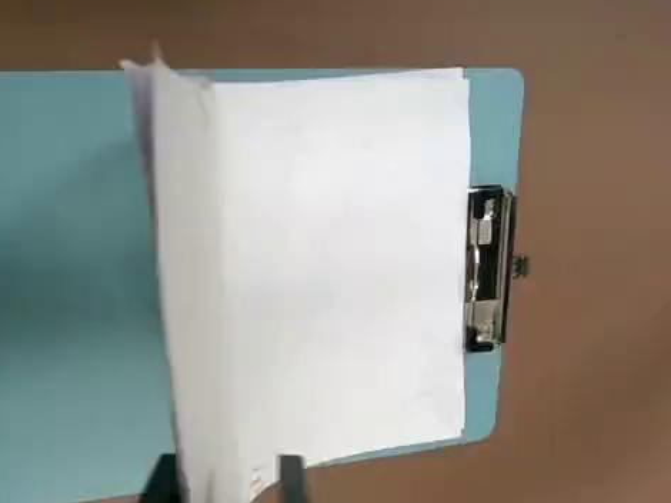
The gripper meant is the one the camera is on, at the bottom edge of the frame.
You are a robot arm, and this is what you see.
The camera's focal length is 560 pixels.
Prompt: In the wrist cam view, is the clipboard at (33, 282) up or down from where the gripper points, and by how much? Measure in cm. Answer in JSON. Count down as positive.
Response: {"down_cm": -4.7}

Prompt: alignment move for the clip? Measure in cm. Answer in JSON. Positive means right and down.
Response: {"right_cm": 13.6, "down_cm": -5.1}

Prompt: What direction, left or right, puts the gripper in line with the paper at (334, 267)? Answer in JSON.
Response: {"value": "right"}

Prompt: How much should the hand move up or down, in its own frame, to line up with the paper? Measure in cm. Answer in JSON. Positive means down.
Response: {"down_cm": -5.2}

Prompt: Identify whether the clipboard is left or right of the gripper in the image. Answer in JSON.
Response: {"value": "left"}

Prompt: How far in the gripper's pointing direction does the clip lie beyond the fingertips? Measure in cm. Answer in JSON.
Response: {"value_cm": 17.5}

